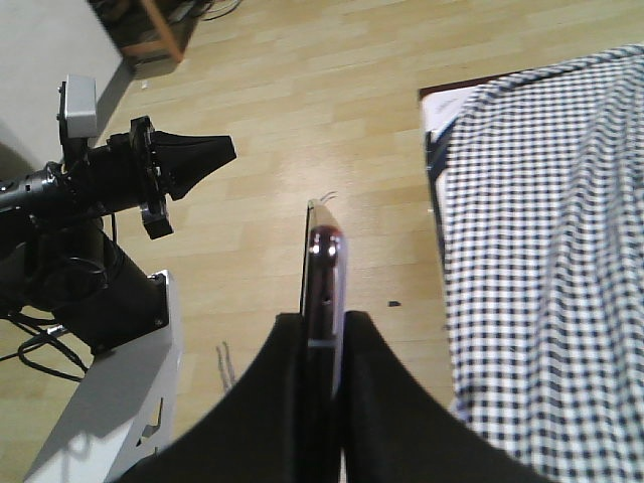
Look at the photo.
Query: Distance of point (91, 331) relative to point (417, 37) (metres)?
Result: 2.172 m
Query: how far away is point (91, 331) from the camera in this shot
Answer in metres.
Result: 0.510 m
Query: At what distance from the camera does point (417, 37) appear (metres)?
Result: 2.324 m
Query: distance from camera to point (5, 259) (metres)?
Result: 0.420 m
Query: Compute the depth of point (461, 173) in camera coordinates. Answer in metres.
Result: 0.978 m
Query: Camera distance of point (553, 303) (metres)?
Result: 0.736 m
